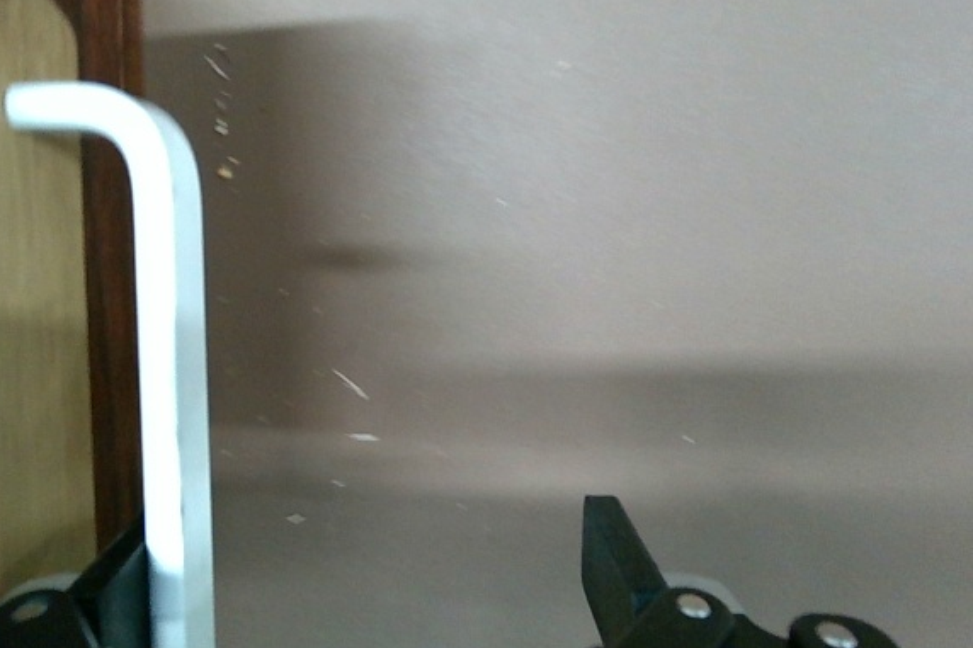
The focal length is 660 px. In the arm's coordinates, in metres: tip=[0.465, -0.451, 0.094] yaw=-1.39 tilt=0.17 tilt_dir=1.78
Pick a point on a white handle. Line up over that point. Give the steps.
White handle: at (159, 155)
Spot straight below the gripper: (451, 398)
Offset right in the picture ≈ -0.031 m
Offset up in the picture ≈ 0.086 m
Picture right, in the arm's axes = (cos(yaw), sin(yaw)) = (cos(-1.39), sin(-1.39)) = (0.180, -0.984)
Picture up, in the arm's axes = (-sin(yaw), cos(yaw)) = (0.984, 0.180)
Move = offset right * picture right + offset up * picture up = -0.031 * (0.180, -0.984) + 0.086 * (0.984, 0.180) = (0.079, 0.046) m
Goal = tip + move = (0.465, -0.451) + (0.079, 0.046) = (0.544, -0.405) m
Distance to move = sqrt(0.079^2 + 0.046^2) = 0.091 m
Lined up before the move (within 0.02 m)? 0.091 >= 0.02, so no
